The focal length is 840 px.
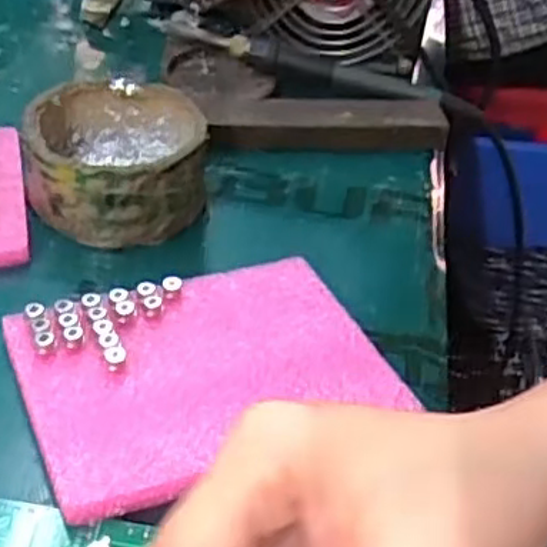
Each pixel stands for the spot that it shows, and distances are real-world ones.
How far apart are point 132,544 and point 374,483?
11.8 centimetres

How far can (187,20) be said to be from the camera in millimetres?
553

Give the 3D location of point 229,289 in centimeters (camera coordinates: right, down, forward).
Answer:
(-2.1, 0.8, 38.1)

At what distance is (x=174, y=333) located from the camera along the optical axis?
1.157 ft

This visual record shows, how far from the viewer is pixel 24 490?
0.977 ft

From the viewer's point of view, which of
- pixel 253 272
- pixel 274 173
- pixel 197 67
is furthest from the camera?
pixel 197 67

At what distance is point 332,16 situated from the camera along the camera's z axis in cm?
55.4

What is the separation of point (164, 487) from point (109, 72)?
0.344 m

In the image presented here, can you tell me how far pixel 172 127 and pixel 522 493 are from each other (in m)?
0.307

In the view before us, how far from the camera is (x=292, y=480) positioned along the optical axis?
19.2 centimetres

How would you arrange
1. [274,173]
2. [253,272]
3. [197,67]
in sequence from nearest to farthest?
[253,272] → [274,173] → [197,67]

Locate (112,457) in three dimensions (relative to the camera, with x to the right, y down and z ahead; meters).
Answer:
(-0.058, 0.066, 0.291)

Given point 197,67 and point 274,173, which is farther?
point 197,67

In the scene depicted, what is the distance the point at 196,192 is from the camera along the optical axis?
0.430 m

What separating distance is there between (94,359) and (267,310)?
8.1 centimetres

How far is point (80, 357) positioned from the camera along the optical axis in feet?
1.089

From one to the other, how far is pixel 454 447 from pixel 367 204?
0.268m

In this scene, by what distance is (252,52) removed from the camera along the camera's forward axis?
0.531 meters

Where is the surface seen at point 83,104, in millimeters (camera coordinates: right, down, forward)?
(-100, -87, 442)

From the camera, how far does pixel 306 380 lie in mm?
332

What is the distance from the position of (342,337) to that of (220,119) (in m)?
0.181

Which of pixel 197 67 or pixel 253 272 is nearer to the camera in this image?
pixel 253 272

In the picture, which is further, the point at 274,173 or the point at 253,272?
the point at 274,173
